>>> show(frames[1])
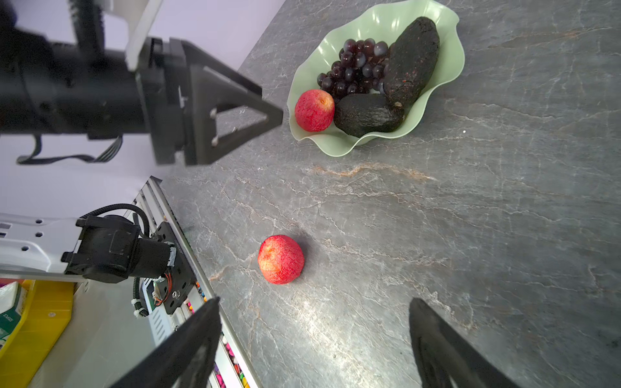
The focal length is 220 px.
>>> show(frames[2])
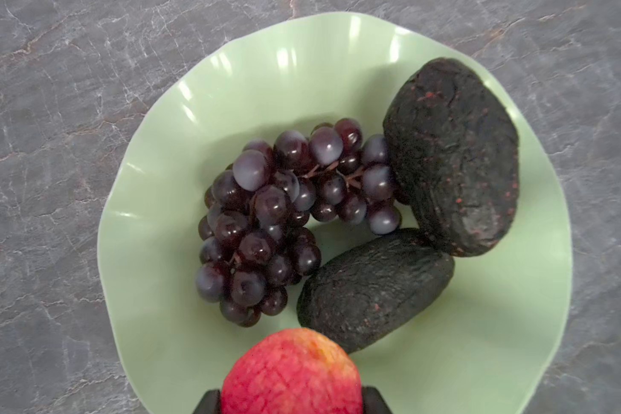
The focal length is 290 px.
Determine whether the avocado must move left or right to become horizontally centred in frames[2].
left
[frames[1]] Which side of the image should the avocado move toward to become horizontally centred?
left
